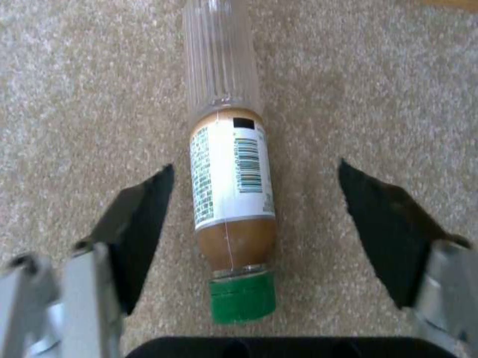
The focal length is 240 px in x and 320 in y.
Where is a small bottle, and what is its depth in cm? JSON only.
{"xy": [234, 217], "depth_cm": 13.4}
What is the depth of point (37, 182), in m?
0.186
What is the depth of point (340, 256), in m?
0.182
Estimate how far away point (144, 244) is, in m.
0.097
